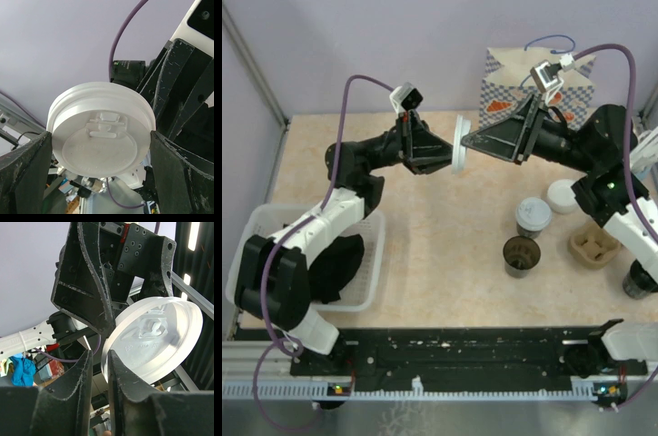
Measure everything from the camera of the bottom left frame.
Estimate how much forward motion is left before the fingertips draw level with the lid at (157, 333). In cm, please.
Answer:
2.4 centimetres forward.
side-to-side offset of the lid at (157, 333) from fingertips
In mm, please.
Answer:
About 50 millimetres to the right.
